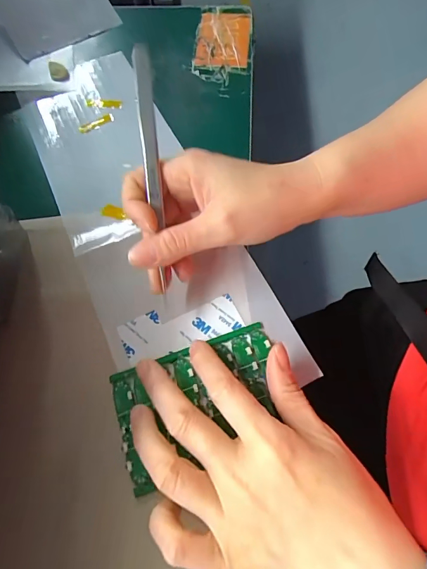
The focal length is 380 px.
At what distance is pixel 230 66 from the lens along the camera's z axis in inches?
14.14

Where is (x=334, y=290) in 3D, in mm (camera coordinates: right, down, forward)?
(153, 6, 475)

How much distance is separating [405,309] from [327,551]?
0.825 ft

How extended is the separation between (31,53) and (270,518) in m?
0.447

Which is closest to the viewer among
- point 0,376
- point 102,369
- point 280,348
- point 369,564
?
point 369,564

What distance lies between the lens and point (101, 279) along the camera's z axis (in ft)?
0.871

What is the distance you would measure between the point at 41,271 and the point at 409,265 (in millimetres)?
411

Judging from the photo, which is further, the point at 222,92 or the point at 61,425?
the point at 222,92

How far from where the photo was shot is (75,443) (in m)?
0.259

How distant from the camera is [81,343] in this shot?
274 mm

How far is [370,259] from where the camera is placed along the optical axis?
0.468 m

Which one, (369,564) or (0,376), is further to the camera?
(0,376)

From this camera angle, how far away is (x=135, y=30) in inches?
15.05

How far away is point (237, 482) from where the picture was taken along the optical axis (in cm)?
18.3

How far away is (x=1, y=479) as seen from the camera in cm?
23.5

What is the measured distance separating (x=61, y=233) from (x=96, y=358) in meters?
0.098

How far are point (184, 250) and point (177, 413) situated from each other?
0.286 feet

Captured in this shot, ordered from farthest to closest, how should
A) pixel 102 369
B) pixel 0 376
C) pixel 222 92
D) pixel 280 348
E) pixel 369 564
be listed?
pixel 222 92 → pixel 102 369 → pixel 0 376 → pixel 280 348 → pixel 369 564

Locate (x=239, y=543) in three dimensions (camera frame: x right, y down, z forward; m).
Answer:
(0.012, 0.115, 0.178)

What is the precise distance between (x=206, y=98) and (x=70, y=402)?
28.5cm

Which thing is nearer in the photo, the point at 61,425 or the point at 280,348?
the point at 280,348

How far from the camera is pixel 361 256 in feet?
1.540

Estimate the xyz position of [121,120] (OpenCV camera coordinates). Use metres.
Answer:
(-0.083, -0.150, 0.334)
